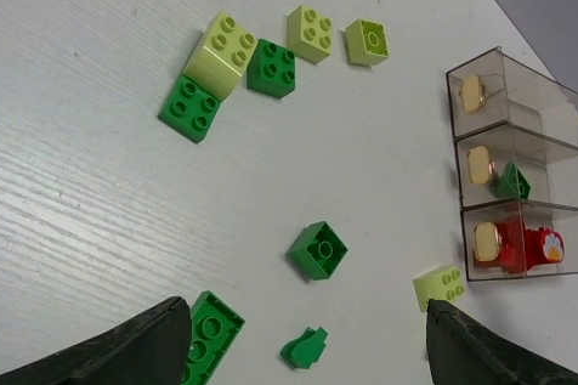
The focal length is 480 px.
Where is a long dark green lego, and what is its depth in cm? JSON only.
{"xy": [217, 324], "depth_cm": 28.9}
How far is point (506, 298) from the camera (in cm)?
56.2
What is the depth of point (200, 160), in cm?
32.5
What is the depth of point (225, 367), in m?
0.319
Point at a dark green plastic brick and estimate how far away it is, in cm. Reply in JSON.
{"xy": [188, 111], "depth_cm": 31.2}
